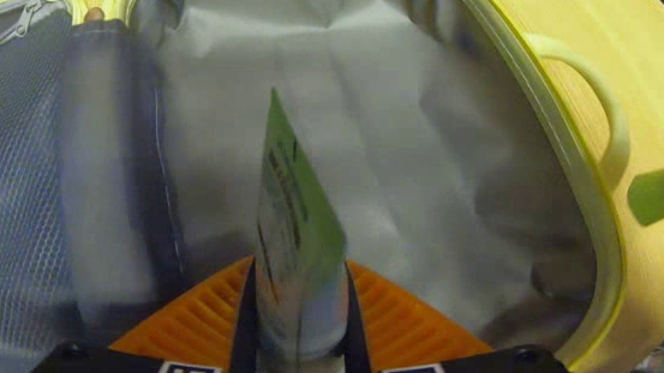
Question: Give the depth of the surface at (222, 360) relative to the camera.
[1] 38.5 centimetres
[2] 4.1 centimetres
[3] 8.7 centimetres
[4] 18.3 centimetres
Answer: 3

Question: How big is the depth gap between the pale-yellow carry handle located at (597, 94) and the surface at (52, 88)?
[1] 2.8 centimetres
[2] 4.5 centimetres
Answer: 2

Question: The surface at (473, 164) or the surface at (508, 354), which one's closer?
[1] the surface at (473, 164)
[2] the surface at (508, 354)
Answer: 2

Question: Between the pale-yellow carry handle located at (597, 94) and the surface at (579, 292), how far is it?
[1] 45.9 centimetres
[2] 83.9 centimetres
[3] 13.7 centimetres
[4] 25.1 centimetres
Answer: 3

Question: please estimate depth for the surface at (37, 86)
[1] 3.7 centimetres
[2] 15.5 centimetres
[3] 7.5 centimetres
Answer: 2

Question: From the camera, how far is the surface at (579, 292)?
[1] 17.7 centimetres
[2] 8.4 centimetres
[3] 4.0 centimetres
Answer: 1

